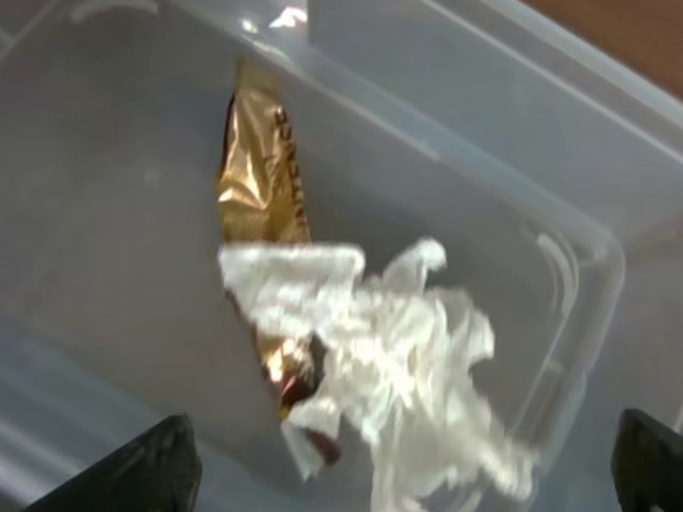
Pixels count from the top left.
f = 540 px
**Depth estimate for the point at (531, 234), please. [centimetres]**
26

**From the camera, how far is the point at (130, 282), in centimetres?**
25

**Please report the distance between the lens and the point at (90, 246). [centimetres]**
25

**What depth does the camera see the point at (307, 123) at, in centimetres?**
27

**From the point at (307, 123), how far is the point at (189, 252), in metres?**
0.08

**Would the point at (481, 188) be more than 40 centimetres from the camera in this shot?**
no

